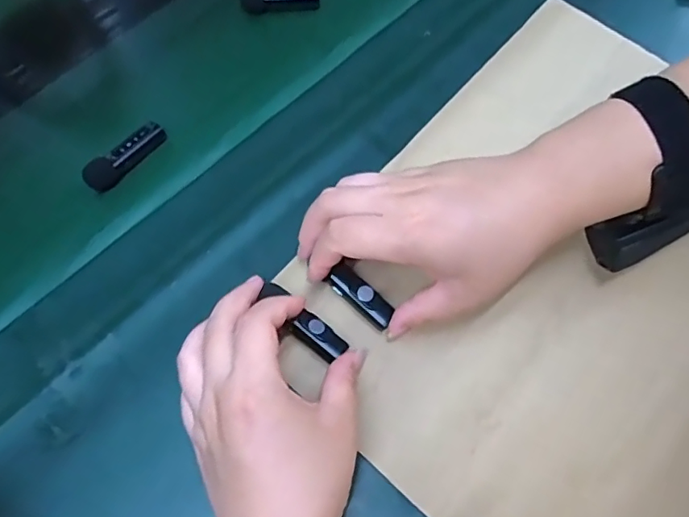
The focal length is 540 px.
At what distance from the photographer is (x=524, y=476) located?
0.300 metres

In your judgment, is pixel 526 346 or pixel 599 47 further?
pixel 599 47

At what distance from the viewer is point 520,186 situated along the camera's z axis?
27.3cm

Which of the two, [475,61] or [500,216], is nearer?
[500,216]

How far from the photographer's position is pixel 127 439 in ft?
1.030

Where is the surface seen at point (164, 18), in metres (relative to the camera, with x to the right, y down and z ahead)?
(-0.153, -0.205, 0.459)

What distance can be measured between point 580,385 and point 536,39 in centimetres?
25.5

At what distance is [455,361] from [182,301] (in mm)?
176

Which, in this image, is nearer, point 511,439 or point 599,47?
point 511,439

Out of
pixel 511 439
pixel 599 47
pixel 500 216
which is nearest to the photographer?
pixel 500 216

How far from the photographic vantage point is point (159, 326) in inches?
13.32

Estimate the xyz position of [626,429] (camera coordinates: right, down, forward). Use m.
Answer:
(0.161, 0.098, 0.307)

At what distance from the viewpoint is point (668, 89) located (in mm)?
262

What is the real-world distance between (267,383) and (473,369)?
134 mm

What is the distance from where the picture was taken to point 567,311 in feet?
1.097

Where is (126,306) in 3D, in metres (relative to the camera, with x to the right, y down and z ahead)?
(-0.139, 0.030, 0.343)

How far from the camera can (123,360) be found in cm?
33.0

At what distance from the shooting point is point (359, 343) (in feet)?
1.091

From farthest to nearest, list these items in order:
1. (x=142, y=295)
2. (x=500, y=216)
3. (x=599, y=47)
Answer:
(x=599, y=47), (x=142, y=295), (x=500, y=216)

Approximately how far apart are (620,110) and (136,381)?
12.17 inches

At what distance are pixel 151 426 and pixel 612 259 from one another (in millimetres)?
287

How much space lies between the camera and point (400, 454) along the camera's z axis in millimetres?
307

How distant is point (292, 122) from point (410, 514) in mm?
263
